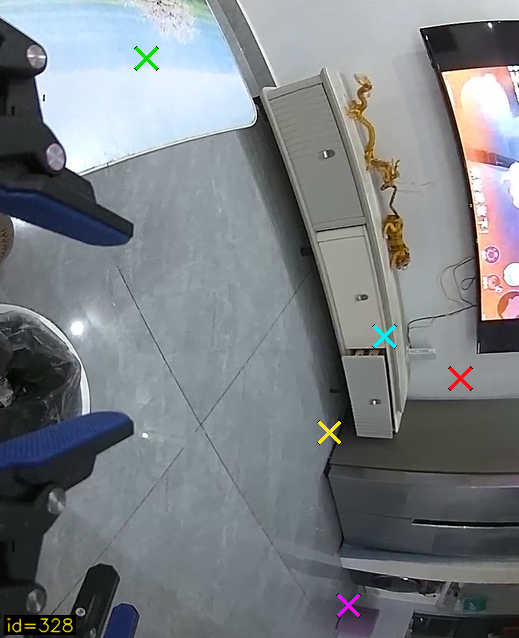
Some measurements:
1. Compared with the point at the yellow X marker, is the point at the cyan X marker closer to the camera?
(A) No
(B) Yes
(B)
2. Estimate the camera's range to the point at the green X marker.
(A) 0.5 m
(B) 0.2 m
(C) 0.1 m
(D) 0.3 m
(D)
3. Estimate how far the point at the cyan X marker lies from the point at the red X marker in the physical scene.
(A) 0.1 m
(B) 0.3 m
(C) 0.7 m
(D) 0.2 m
(C)
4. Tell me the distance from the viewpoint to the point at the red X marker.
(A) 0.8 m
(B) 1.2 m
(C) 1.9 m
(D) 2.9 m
(C)
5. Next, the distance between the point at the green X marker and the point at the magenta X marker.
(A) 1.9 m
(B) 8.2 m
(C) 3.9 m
(C)
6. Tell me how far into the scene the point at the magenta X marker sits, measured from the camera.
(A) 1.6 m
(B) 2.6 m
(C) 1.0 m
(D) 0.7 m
(B)
